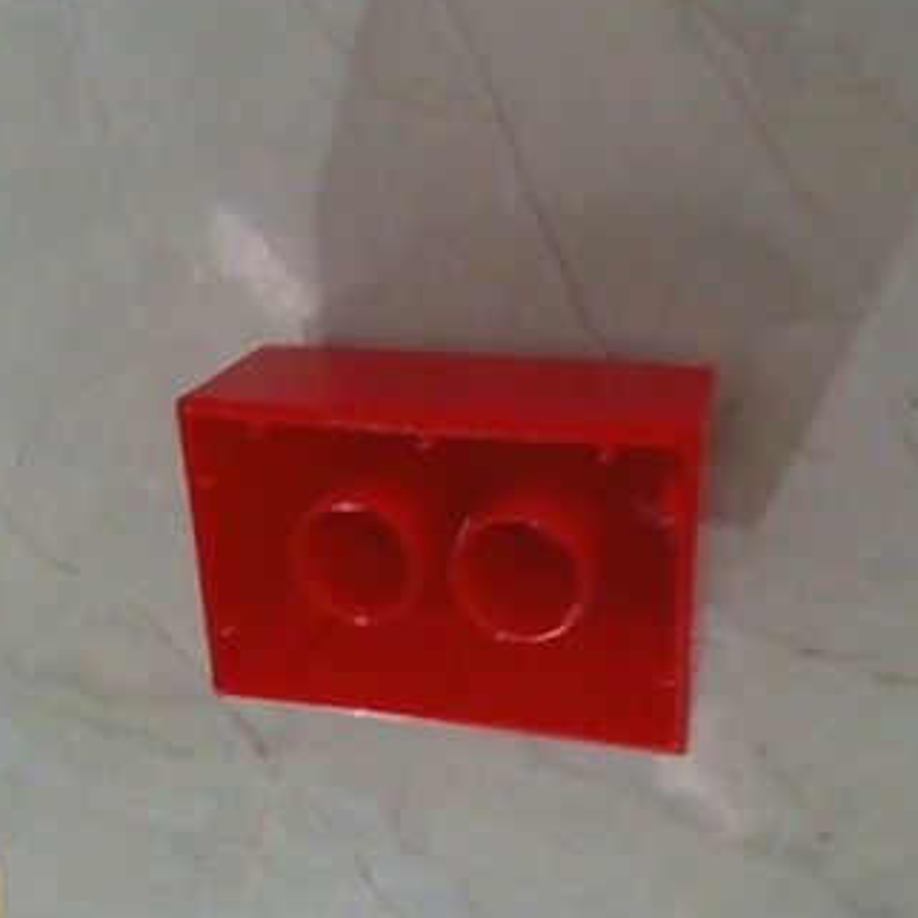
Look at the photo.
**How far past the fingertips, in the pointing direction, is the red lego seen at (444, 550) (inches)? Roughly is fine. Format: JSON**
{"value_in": 1}

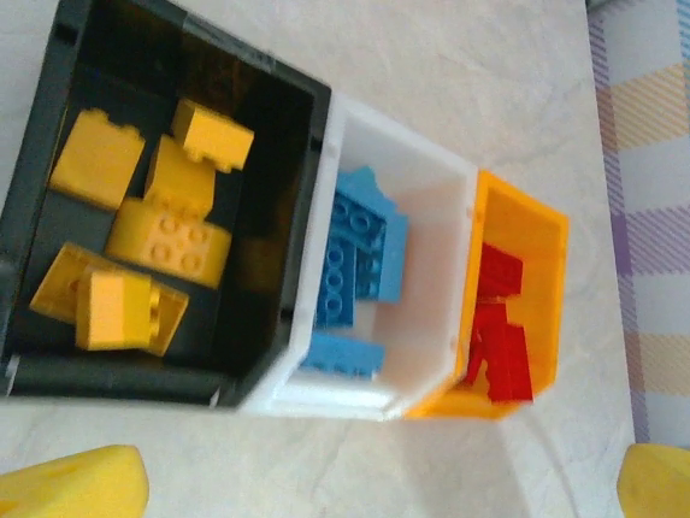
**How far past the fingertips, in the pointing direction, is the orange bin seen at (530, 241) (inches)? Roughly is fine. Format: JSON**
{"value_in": 12}

